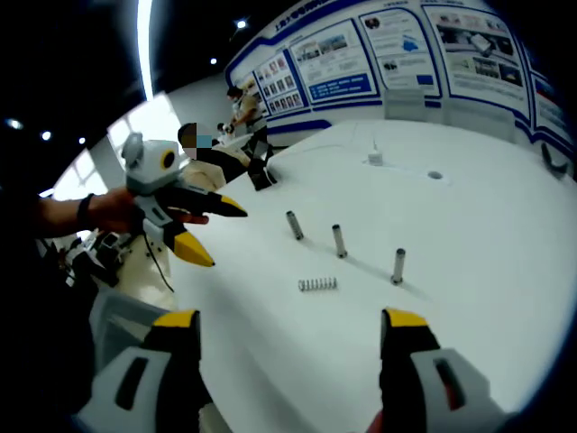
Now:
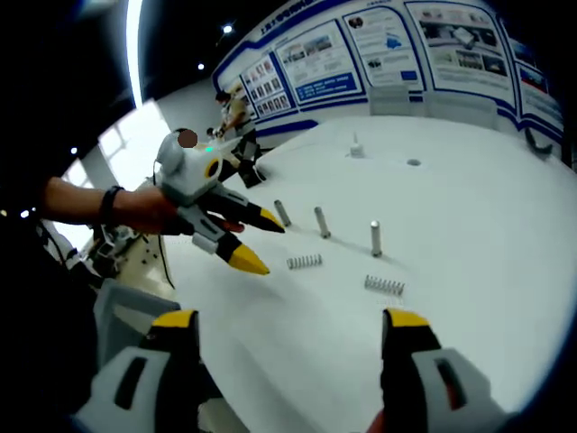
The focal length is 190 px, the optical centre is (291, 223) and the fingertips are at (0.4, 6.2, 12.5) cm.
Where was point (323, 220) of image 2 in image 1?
[340, 238]
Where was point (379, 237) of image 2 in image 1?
[402, 265]
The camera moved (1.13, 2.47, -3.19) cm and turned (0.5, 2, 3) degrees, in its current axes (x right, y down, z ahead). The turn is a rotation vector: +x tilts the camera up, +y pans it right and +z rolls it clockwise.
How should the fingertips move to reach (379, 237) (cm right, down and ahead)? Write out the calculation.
Same point in image 1: (402, 265)
Lens distortion: too large to triangulate
Estimated depth ~ 22.6 cm
Right of the camera ~ 11.3 cm
Down from the camera ~ 1.8 cm
Offset = (right, down, depth) - fingertips = (11.3, 1.8, 22.6) - (0.4, 6.2, 12.5) = (10.9, -4.4, 10.1) cm
Between the fingers? no
